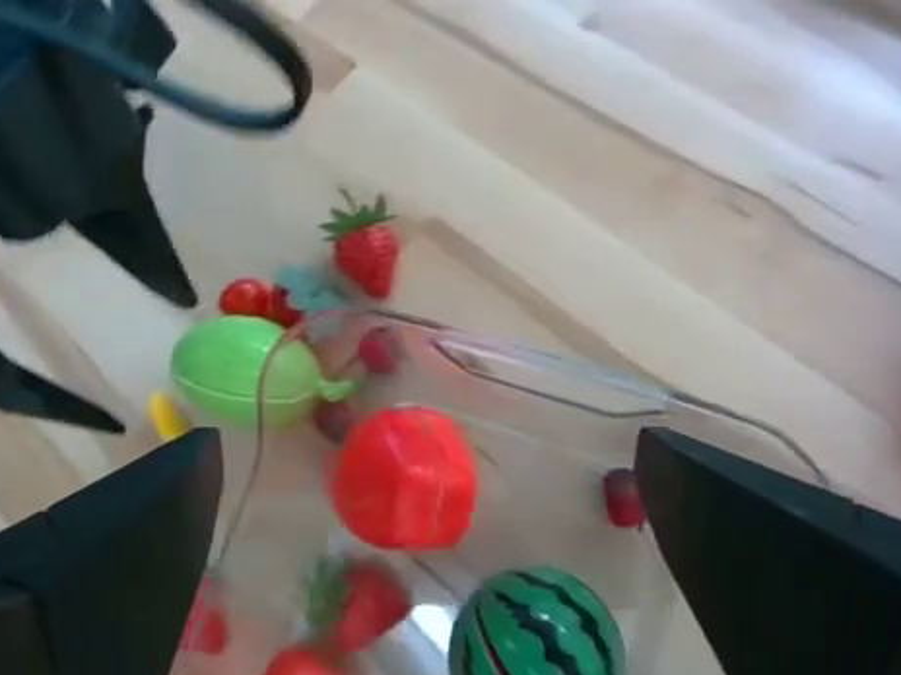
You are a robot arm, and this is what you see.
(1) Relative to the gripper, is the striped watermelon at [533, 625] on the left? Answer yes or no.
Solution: no
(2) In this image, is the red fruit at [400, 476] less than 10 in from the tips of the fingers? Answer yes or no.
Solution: yes
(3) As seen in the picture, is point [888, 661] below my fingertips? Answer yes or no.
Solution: Yes.
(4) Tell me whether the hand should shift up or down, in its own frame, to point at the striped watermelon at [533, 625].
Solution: Move down.
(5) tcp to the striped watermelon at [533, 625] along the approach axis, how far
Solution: Looks like 7 cm.
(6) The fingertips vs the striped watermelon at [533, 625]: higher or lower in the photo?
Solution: In the photo, the fingertips appear higher than the striped watermelon at [533, 625].
